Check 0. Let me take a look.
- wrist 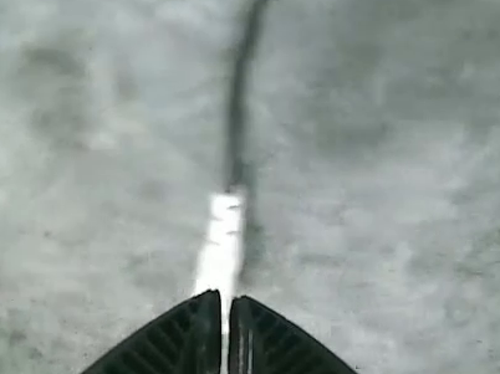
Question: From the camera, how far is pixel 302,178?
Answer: Looks like 15.0 cm.

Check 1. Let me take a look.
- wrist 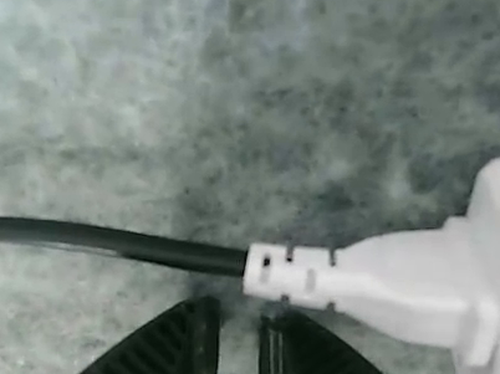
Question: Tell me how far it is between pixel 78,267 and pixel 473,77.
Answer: Roughly 8.1 cm.

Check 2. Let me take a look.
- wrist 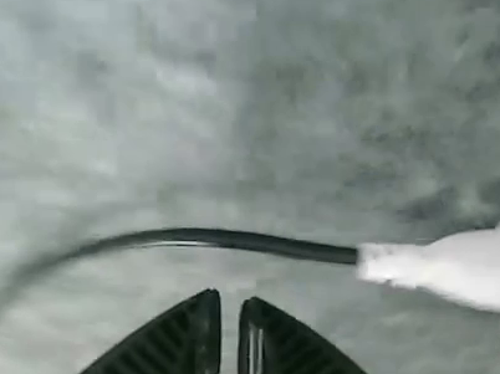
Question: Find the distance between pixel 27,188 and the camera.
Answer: It's about 13.8 cm away.

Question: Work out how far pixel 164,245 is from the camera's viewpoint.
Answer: About 14.5 cm from the camera.

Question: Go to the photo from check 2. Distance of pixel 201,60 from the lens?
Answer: It's 11.9 cm away.

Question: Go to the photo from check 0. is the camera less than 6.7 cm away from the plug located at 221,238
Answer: No

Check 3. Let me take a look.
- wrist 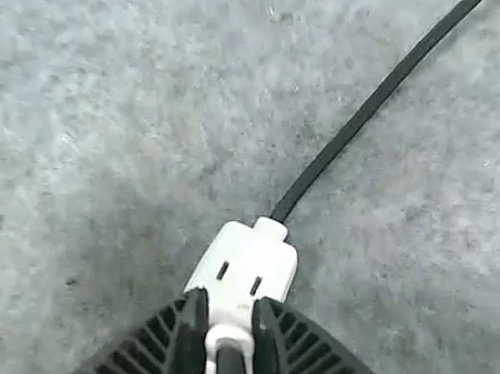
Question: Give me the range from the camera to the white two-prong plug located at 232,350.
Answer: Its depth is about 11.6 cm.

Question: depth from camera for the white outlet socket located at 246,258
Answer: Somewhere near 17.8 cm.

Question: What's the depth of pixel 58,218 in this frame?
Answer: That's 22.0 cm.

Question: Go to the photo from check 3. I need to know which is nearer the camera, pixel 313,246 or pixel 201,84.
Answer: Pixel 313,246 is closest.

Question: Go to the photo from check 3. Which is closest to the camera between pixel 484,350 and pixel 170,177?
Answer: Pixel 484,350 is closer to the camera.

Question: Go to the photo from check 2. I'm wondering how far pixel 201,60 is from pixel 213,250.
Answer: Around 5.0 cm, point to point.

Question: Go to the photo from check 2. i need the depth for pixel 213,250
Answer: About 14.5 cm from the camera.

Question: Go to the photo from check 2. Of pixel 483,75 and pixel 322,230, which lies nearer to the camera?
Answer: It's pixel 483,75.

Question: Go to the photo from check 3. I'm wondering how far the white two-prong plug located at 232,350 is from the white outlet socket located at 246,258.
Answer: Around 6.3 cm, point to point.

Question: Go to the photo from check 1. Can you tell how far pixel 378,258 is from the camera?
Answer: 9.0 cm from the camera.

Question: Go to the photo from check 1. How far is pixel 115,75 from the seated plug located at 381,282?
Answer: Close to 5.4 cm.

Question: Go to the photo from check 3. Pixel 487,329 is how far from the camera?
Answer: It's 18.0 cm away.

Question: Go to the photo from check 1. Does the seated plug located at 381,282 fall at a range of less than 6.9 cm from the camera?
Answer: No

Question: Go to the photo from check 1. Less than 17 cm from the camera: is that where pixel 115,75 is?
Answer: Yes

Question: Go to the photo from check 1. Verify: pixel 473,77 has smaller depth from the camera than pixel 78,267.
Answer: Yes

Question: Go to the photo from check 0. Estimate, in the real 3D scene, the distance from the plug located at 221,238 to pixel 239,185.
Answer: Close to 1.9 cm.

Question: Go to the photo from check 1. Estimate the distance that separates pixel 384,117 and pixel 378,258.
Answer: It's about 2.3 cm.

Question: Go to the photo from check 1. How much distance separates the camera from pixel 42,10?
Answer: I'd say 8.8 cm.

